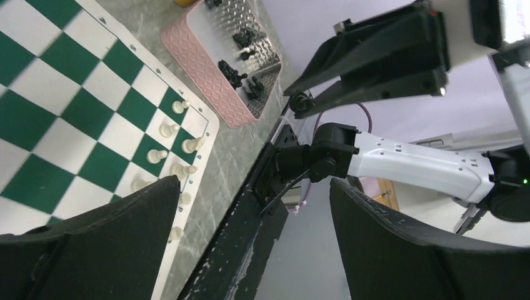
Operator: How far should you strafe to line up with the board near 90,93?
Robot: left by 0.162 m
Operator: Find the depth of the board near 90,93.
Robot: roughly 0.257 m
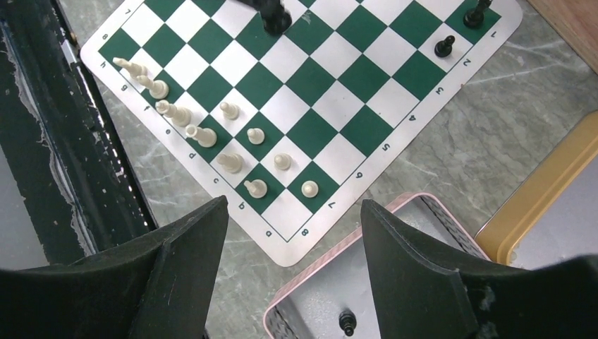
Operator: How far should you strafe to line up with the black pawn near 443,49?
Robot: right by 0.135 m
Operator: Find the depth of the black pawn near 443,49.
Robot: roughly 0.286 m
